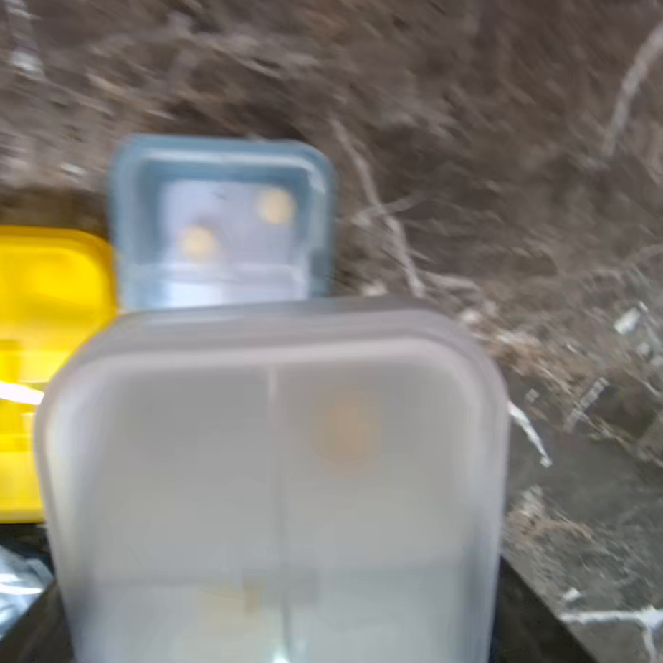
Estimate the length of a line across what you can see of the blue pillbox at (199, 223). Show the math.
Physical size ≈ 6.9 cm
Edge pixels: (110, 223), (332, 223)
Size in pixels = 332 - 110 = 222 px
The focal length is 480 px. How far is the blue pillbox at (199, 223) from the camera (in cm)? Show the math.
Depth = focal length * physical size / size in pixels = 480 * 6.9 / 222 = 14.9 cm
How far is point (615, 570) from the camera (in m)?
0.249
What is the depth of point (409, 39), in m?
0.162
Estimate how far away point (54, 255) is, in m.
0.147
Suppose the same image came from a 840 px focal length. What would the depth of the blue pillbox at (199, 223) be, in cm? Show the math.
Depth = focal length * physical size / size in pixels = 840 * 6.9 / 222 = 26.1 cm
